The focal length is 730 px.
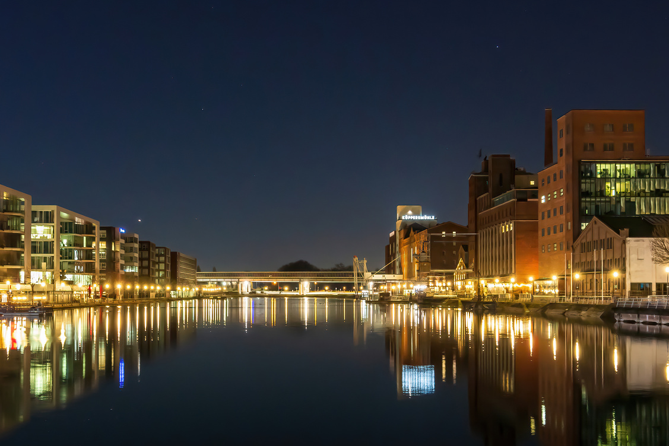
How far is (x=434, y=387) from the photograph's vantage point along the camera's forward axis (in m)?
25.7

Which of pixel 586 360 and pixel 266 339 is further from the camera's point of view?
pixel 266 339

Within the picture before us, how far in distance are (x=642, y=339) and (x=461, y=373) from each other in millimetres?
25217

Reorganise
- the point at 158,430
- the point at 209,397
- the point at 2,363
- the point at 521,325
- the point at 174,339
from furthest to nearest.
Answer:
1. the point at 521,325
2. the point at 174,339
3. the point at 2,363
4. the point at 209,397
5. the point at 158,430

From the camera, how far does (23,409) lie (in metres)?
19.3

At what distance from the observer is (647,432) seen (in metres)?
17.7

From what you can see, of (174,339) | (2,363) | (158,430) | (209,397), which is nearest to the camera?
(158,430)

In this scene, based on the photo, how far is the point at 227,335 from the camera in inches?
2126

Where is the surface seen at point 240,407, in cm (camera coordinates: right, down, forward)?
(-275, 542, 2131)

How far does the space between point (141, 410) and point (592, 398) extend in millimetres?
13363

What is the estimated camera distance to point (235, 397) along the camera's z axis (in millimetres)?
23422

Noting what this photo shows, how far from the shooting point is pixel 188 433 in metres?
17.3

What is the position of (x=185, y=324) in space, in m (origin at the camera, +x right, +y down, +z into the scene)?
(-14.11, 9.65, 68.42)

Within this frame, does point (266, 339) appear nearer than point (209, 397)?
No

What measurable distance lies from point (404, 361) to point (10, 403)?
19264mm

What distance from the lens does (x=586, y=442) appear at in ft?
54.5

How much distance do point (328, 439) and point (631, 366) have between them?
19548 mm

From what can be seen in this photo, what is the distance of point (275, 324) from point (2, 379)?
163 ft

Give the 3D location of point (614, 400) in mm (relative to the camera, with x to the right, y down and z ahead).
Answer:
(8220, 5253, 22297)

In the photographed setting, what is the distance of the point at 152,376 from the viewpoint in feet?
90.8

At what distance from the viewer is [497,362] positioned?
33.3 meters

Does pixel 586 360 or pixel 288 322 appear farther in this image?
pixel 288 322

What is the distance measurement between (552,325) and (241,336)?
29.7 meters
